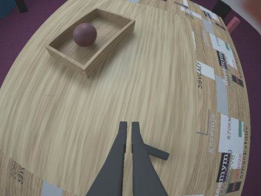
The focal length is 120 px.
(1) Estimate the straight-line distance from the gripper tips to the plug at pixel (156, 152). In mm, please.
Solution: 57 mm
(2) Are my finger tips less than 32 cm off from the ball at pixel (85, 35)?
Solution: yes
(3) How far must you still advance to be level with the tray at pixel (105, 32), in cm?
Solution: 13.6 cm
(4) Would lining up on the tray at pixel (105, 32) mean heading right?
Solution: no
